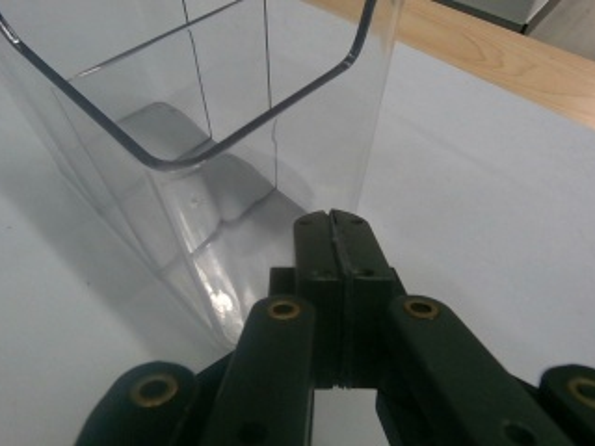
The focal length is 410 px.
Tell me which of the point at [13, 313] and the point at [25, 118] is more distant from the lens.
point at [25, 118]
depth of the point at [190, 125]
Use inches. Digits only.
7.7
Does the point at [547, 292] or the point at [573, 125] sit farther from the camera?
point at [573, 125]
What depth would a depth sensor at the camera report for the point at [372, 118]? Use inches. Digits only.
7.6
How far into the scene is the point at [370, 151], counting from the camera? Use inches. Digits only.
7.3
